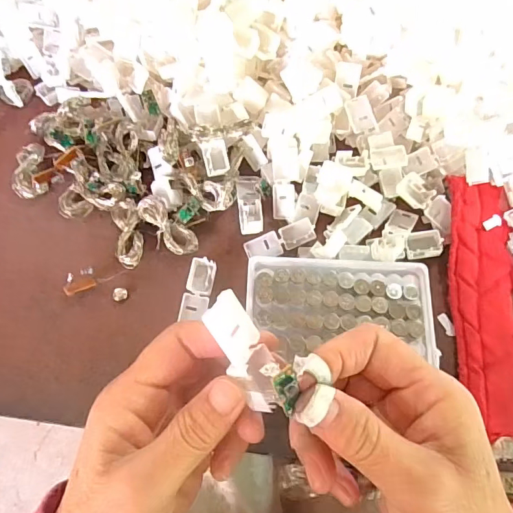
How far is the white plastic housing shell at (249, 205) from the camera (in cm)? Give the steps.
Endpoints: (247, 176), (251, 235)
Physical size ≈ 4.7 cm
Apparent size = √((251 - 247)² + (235 - 176)²) = 59 px
Focal length ≈ 440 px
Depth = focal length · physical size / apparent size = 440 · 4.7 / 59 = 35.1 cm
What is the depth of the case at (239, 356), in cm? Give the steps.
Endpoints: (216, 297), (276, 404)
Physical size ≈ 5.5 cm
Apparent size = √((276 - 216)² + (404 - 297)²) = 123 px
Depth = focal length · physical size / apparent size = 440 · 5.5 / 123 = 19.7 cm
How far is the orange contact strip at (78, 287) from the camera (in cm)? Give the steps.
Endpoints: (63, 291), (95, 280)
Physical size ≈ 2.6 cm
Apparent size = √((95 - 63)² + (291 - 280)²) = 34 px
Depth = focal length · physical size / apparent size = 440 · 2.6 / 34 = 33.6 cm
